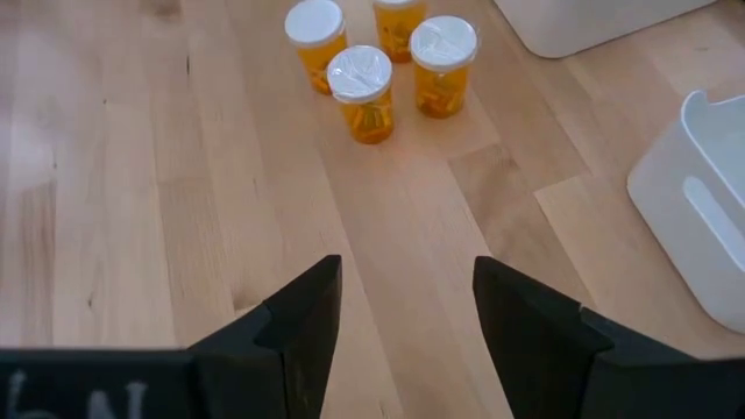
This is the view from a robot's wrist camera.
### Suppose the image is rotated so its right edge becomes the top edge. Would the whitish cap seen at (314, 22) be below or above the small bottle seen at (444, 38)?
below

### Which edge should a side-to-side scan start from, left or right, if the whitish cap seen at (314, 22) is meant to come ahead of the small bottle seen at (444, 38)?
left

